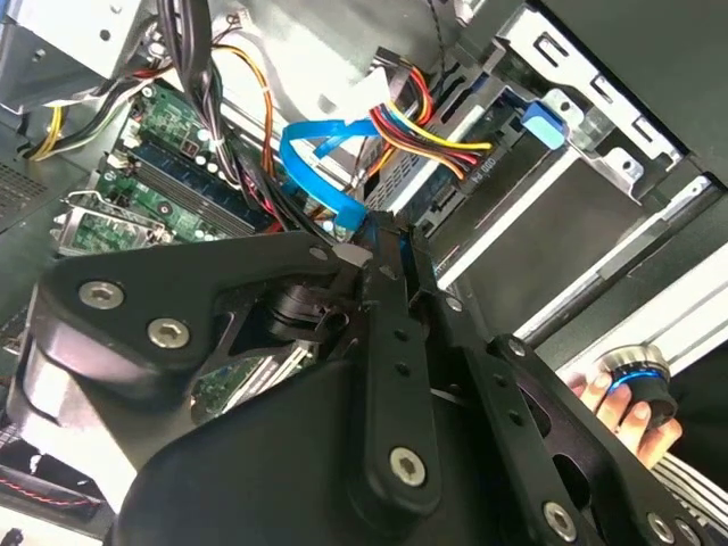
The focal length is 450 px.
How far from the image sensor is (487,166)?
17.0cm

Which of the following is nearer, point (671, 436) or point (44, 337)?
point (44, 337)

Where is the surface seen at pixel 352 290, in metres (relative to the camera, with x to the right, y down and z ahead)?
(-0.002, 0.005, 0.116)

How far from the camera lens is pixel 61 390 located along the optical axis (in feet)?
0.22

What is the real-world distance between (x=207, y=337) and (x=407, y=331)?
0.130 feet

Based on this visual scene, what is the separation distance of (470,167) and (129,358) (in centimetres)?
14.3

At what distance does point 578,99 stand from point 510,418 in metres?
0.13

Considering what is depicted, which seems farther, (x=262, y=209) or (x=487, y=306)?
(x=262, y=209)

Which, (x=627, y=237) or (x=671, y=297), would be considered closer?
(x=627, y=237)

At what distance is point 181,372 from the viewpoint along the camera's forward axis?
0.216 ft

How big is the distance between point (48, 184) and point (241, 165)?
0.484ft

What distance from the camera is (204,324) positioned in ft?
0.24

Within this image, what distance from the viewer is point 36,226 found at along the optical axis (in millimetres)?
298

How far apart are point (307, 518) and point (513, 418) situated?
0.148 ft

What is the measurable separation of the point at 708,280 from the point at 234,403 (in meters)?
0.41

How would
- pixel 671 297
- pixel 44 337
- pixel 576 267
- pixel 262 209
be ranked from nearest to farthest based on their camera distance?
pixel 44 337, pixel 576 267, pixel 262 209, pixel 671 297

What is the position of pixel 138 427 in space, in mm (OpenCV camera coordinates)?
(-33, 23, 65)

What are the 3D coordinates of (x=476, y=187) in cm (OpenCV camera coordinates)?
(4.5, -3.3, 17.8)

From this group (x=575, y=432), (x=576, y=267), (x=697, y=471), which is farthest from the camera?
(x=697, y=471)

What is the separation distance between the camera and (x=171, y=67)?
0.879ft

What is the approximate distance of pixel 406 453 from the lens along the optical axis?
6.4 centimetres

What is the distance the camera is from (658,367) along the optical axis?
41.4 cm

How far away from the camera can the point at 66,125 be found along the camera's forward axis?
12.32 inches
